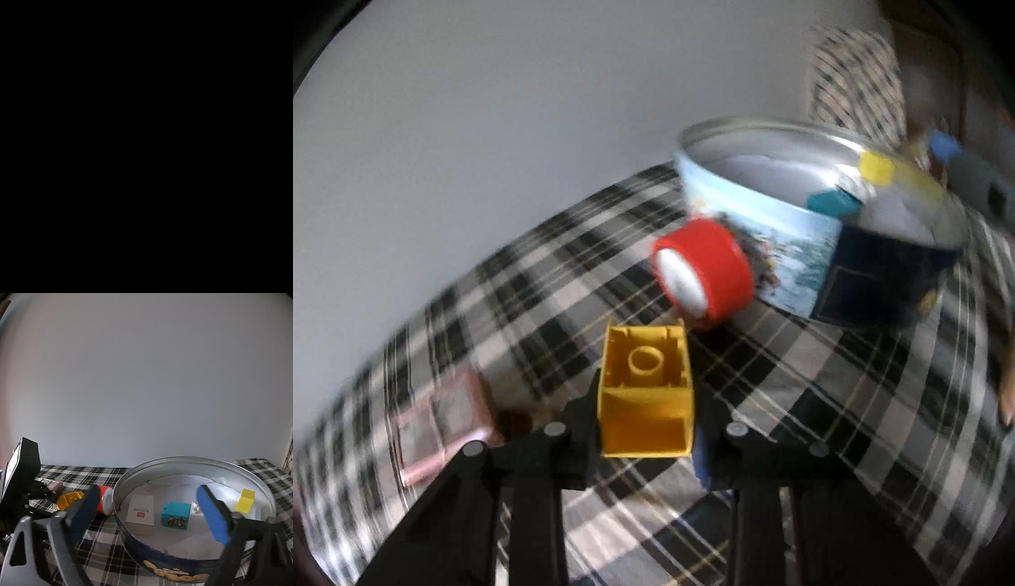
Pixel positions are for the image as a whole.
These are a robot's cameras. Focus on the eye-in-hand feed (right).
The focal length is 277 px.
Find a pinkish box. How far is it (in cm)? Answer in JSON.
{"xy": [441, 418], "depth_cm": 10.5}
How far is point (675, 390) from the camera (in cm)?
9.0
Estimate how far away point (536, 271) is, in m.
0.224
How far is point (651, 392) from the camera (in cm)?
9.0
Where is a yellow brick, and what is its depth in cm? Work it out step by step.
Location: (647, 396)
Edges: (596, 391), (694, 388)
Size in pixels = sqrt((694 - 596)**2 + (391 - 388)**2) = 98 px
Actual size ~ 3.3 cm
Depth = focal length * actual size / size in pixels = 277 * 3.3 / 98 = 9.3 cm
